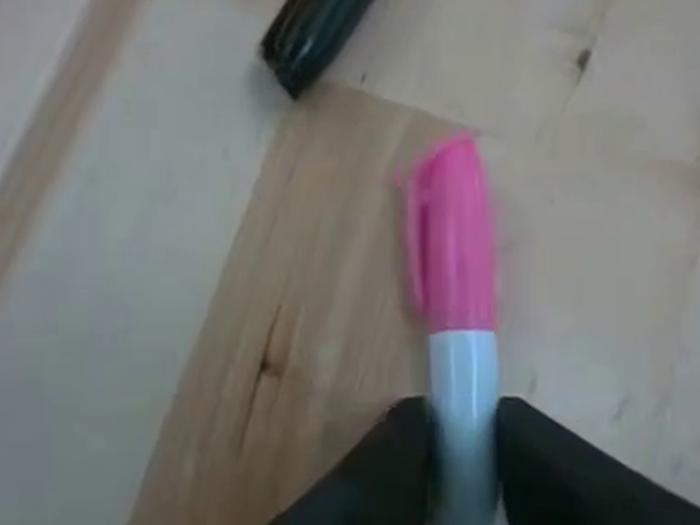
How far is the pink-capped marker at pixel column 447, row 213 from the fingertips, broken down into sideways, up-down and forward-back?
Answer: 3 mm left, 37 mm up and 2 mm forward
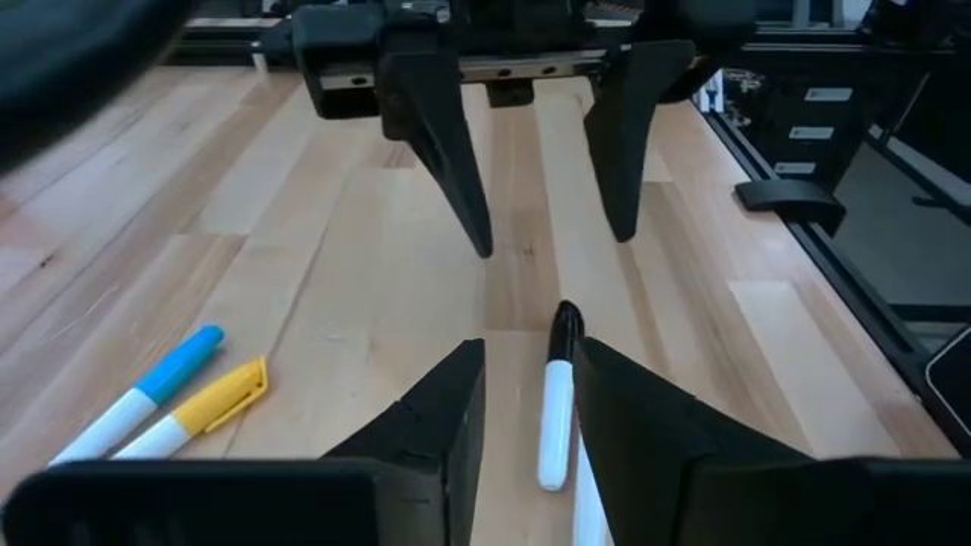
How far is the marker at pixel column 153, row 392 from the fingertips, broken down into sideways, up-down and forward-back?
Answer: 141 mm left, 52 mm down and 67 mm forward
